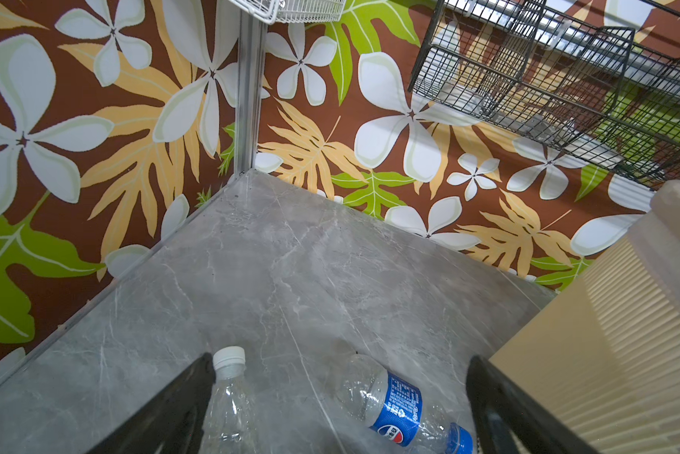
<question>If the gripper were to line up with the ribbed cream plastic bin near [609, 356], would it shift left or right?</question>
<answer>For alignment with the ribbed cream plastic bin near [609, 356], the direction of travel is right.</answer>
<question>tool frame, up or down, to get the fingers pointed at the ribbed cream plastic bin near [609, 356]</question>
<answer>In gripper coordinates, pointing straight at the ribbed cream plastic bin near [609, 356] requires the gripper to move down.</answer>
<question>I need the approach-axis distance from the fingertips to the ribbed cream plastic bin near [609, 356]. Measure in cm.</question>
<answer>Measured along the approach axis, the fingertips are short of the ribbed cream plastic bin near [609, 356] by 7.9 cm.</answer>
